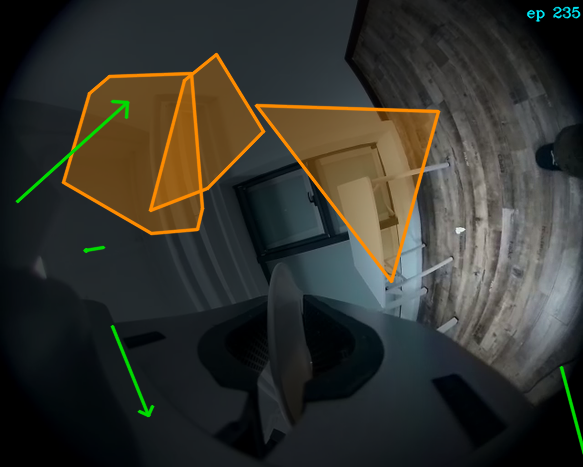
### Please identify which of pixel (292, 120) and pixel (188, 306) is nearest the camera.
I'd say pixel (292, 120).

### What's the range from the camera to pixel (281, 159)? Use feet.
Pixel (281, 159) sits about 3.7 ft away.

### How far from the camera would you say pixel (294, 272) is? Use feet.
Somewhere near 5.5 ft.

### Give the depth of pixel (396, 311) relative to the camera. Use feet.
Somewhere near 5.3 ft.

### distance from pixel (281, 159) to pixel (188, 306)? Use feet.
They're about 6.4 ft apart.

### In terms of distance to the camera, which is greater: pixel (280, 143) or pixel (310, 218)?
Pixel (310, 218) is further.

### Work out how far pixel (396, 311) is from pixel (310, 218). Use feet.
It's about 6.3 ft.

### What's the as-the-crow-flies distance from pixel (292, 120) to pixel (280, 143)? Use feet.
Around 0.8 ft.

